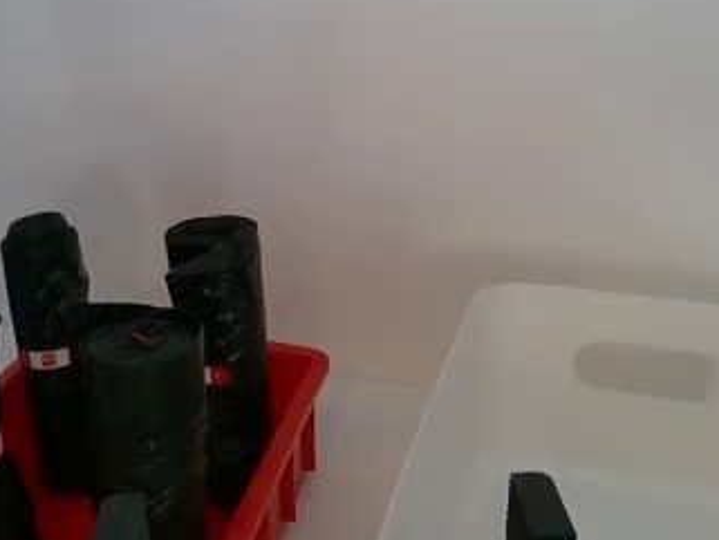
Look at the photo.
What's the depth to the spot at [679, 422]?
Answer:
The camera is 0.500m from the spot at [679, 422].
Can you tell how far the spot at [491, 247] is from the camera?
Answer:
The camera is 0.571m from the spot at [491, 247].
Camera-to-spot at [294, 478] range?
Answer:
About 0.485m from the camera.
